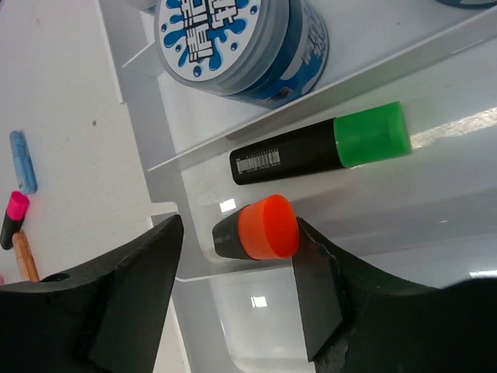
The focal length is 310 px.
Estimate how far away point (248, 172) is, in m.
0.194
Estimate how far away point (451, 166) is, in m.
0.146
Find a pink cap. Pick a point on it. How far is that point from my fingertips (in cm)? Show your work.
Where the fingertips would meet: at (235, 225), depth ≈ 14.9 cm
Pink cap: at (18, 205), depth ≈ 39.8 cm
Ahead = object depth − fingertip depth = 39.8 − 14.9 = 24.9 cm
Right of the fingertips ≈ -29.9 cm
Down from the fingertips ≈ 0.3 cm
Total distance = √(ahead² + right² + down²) = √(24.9² + (-29.9)² + 0.3²) = 38.9 cm
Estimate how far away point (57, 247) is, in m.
0.377
